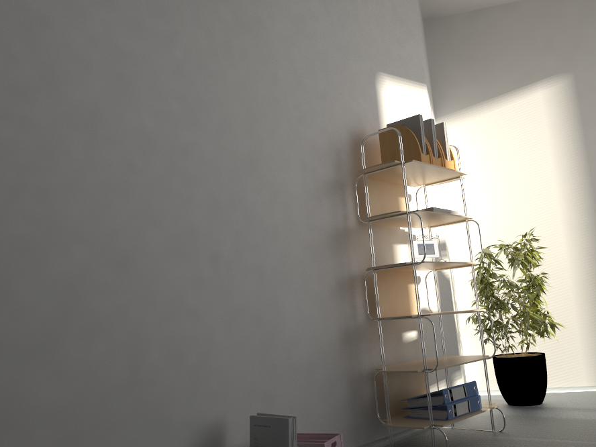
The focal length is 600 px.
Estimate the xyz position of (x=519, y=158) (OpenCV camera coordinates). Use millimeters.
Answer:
(1691, -494, 4512)

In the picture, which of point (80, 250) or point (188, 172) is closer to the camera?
point (80, 250)

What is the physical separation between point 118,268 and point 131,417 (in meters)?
0.51

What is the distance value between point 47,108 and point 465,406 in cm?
228

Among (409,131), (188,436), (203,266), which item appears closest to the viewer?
(188,436)

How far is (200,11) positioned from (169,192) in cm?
86

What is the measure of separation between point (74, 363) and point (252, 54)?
1601mm

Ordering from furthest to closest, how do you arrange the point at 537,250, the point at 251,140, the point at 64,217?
1. the point at 537,250
2. the point at 251,140
3. the point at 64,217

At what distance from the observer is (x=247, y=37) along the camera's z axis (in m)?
2.80

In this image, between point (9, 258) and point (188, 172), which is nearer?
point (9, 258)

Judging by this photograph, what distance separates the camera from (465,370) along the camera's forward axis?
171 inches

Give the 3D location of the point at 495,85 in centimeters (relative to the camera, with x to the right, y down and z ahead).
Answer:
(155, -108, 463)

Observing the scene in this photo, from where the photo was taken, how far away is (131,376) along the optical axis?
210cm

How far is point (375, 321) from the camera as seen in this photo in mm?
3150

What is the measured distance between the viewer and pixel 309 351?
2753mm

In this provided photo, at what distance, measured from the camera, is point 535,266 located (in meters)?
3.81

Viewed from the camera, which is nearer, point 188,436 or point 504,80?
point 188,436

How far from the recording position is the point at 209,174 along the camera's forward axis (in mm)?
2499

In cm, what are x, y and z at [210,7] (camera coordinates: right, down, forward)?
(-39, -97, 266)

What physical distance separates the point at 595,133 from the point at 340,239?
2.50 metres

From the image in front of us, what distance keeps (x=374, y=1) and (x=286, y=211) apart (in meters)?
1.68

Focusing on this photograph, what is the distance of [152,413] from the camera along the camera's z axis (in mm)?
2130

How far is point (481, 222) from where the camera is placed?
14.9 ft
